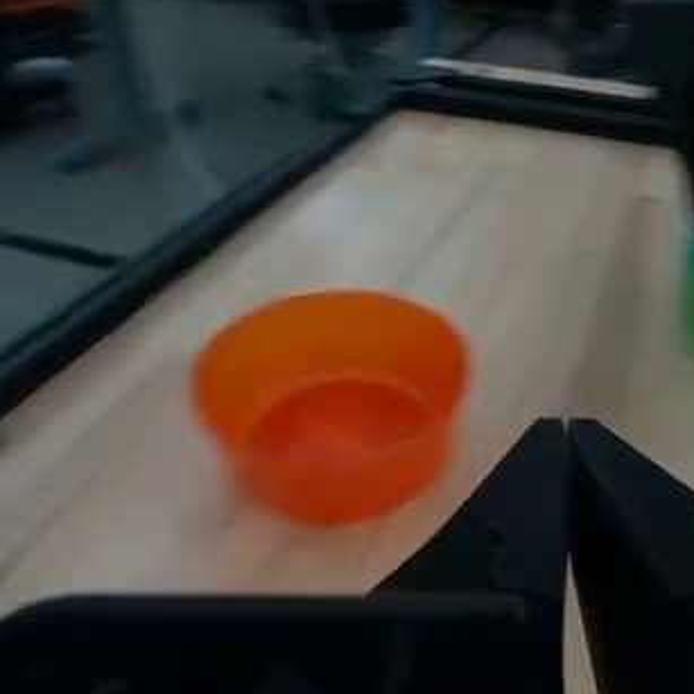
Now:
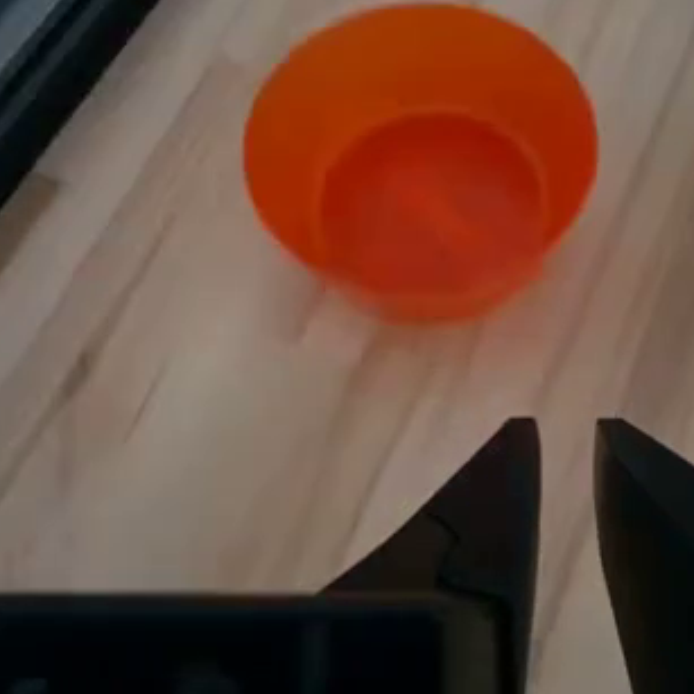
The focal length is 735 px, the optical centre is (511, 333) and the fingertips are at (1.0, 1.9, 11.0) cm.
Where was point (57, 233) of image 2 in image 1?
out of view
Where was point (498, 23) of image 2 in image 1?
[403, 304]
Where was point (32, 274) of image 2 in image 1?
out of view
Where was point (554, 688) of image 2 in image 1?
out of view
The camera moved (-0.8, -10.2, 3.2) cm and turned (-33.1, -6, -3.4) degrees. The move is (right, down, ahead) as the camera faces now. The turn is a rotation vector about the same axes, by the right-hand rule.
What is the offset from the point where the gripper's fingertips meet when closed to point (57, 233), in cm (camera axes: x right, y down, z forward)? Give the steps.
Same point in image 1: out of view, so can't triangulate
Depth by eye ≈ 28.4 cm
Right of the camera ≈ -17.8 cm
Down from the camera ≈ -3.9 cm
Offset = (right, down, depth) - fingertips = (-17.8, -3.9, 28.4) - (1.0, 1.9, 11.0) = (-18.8, -5.8, 17.4) cm
Is that point where the fingertips would close? no
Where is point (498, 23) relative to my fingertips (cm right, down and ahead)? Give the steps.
Same point in image 1: (403, 304)
Lens distortion: small
Corrected for the turn = (403, 304) rotated by (33.1, 6, 3.4) degrees = (485, -191)
Parallax in y = -191 - 23 = -214 px
Pixels from centre = -191 - 333 = -524 px
Depth = (focal length · move down - pixels from centre · move ahead) / parallax = (735 · (-10.2) - (-524) · 3.2) / (-214) = (-7497 - (-1676.8)) / (-214) = -5820.2 / (-214) = 27.2 cm
Right of the camera = (x - centre x) · depth / focal length = (498 - 511) · 27.2 / 735 = -0.5 cm
Down from the camera = (y - centre y) · depth / focal length = (23 - 333) · 27.2 / 735 = -11.5 cm
Offset = (right, down, depth) - fingertips = (-0.5, -11.5, 27.2) - (1.0, 1.9, 11.0) = (-1.5, -13.4, 16.2) cm
Is that point where the fingertips would close? no
